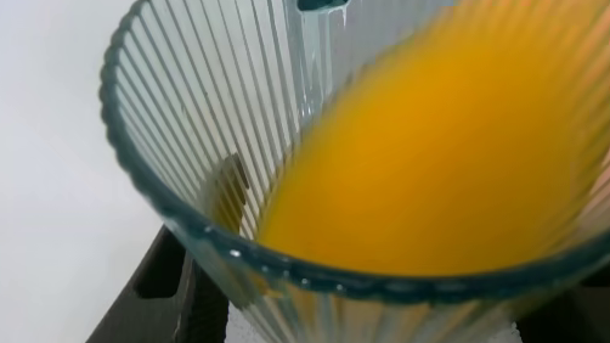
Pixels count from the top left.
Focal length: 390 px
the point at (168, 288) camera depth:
78 millimetres
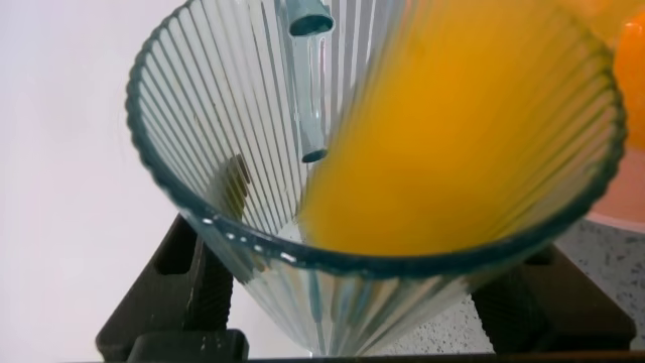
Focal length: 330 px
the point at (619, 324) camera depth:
62 millimetres
